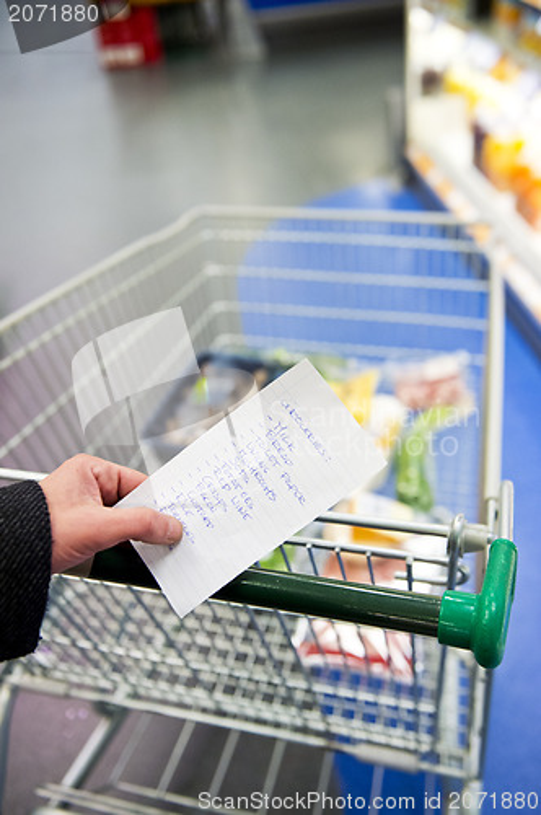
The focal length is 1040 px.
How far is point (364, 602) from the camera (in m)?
0.940
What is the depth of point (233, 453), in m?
0.981
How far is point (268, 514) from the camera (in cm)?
96.7
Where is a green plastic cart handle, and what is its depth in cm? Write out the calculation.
Location: (396, 605)
Opposite edges: (217, 592), (507, 612)
Apparent size = sqrt((507 - 217)**2 + (612 - 592)**2) = 291 px
True size ~ 26.0 cm
Depth = focal length * true size / apparent size = 1040 * 26.0 / 291 = 92.9 cm
